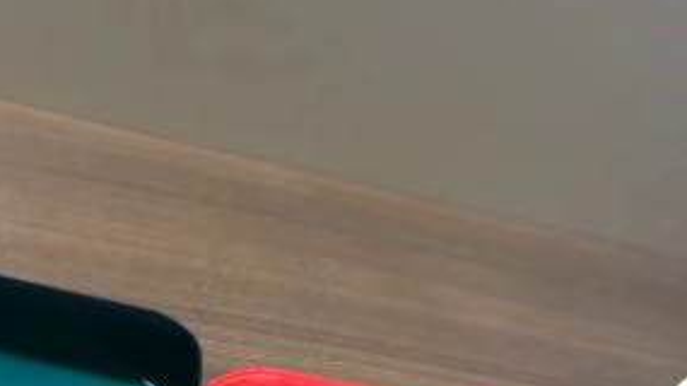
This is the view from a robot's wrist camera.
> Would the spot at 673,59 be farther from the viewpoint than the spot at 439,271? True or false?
True
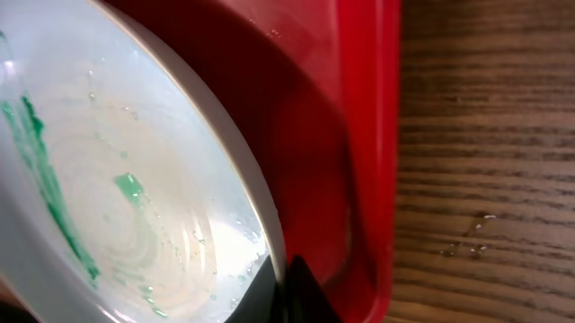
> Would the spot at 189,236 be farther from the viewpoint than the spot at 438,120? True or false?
True
